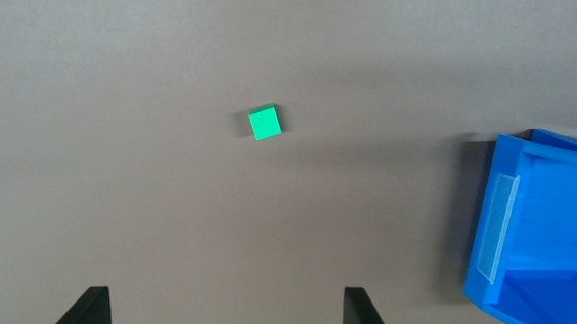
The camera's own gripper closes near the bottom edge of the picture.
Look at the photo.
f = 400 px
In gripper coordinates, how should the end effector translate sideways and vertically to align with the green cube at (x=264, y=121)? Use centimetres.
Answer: 2.5 centimetres to the right / 8.6 centimetres up
